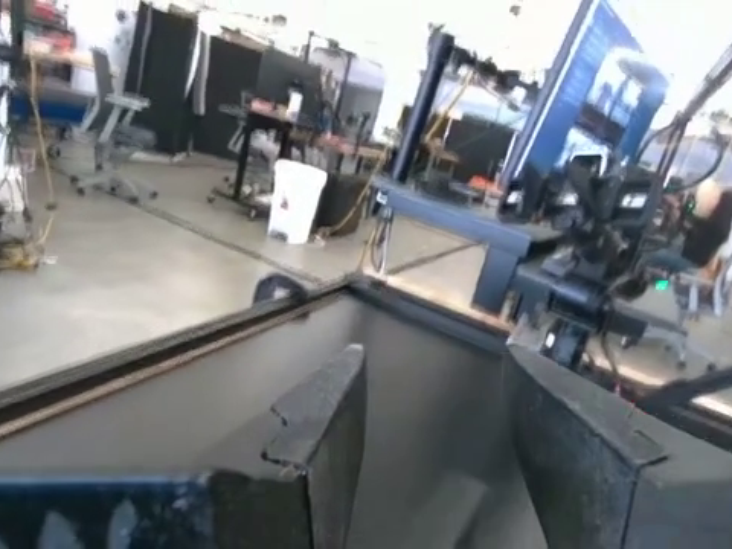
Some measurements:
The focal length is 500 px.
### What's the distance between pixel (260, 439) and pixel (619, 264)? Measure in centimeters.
70.6 centimeters

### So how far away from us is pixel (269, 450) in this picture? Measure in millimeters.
62 millimeters

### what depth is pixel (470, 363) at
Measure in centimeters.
65.2 centimeters

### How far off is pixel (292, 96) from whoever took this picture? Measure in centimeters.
473.8 centimeters

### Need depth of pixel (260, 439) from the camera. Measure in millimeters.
64 millimeters

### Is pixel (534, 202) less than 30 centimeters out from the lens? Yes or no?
No

